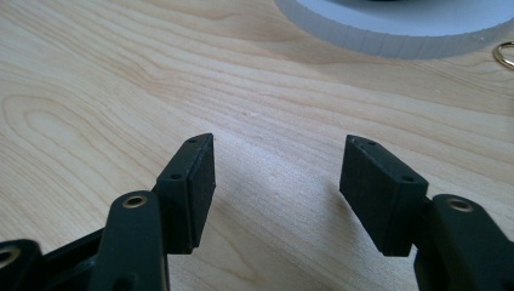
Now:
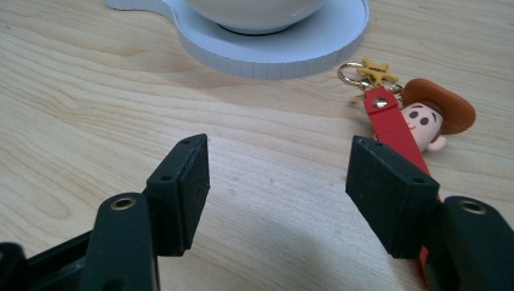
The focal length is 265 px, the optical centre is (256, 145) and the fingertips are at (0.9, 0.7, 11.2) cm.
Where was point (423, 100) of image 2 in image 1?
out of view
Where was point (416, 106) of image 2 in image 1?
out of view
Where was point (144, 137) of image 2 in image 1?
[245, 119]
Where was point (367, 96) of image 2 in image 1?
out of view
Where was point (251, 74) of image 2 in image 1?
[375, 49]
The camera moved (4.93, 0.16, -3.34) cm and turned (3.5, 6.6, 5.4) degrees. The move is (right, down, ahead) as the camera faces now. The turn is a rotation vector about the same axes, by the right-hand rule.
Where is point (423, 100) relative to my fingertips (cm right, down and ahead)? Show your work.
Match in image 1: out of view, so can't triangulate
Depth by eye ≈ 14.8 cm
Right of the camera = (x - centre x) × depth / focal length = (423 - 256) × 14.8 / 265 = 9.3 cm
Down from the camera = (y - centre y) × depth / focal length = (100 - 145) × 14.8 / 265 = -2.5 cm
Offset = (right, down, depth) - fingertips = (9.3, -2.5, 14.8) - (0.9, 0.7, 11.2) = (8.4, -3.2, 3.6) cm
If I closed now, would that point be between the fingertips? no
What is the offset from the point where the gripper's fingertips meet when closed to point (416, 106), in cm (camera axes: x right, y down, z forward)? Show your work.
Match in image 1: out of view, so can't triangulate
Depth by eye ≈ 14.7 cm
Right of the camera = (x - centre x) × depth / focal length = (416 - 256) × 14.7 / 265 = 8.9 cm
Down from the camera = (y - centre y) × depth / focal length = (106 - 145) × 14.7 / 265 = -2.2 cm
Offset = (right, down, depth) - fingertips = (8.9, -2.2, 14.7) - (0.9, 0.7, 11.2) = (8.0, -2.9, 3.5) cm
If I closed now, would that point be between the fingertips? no
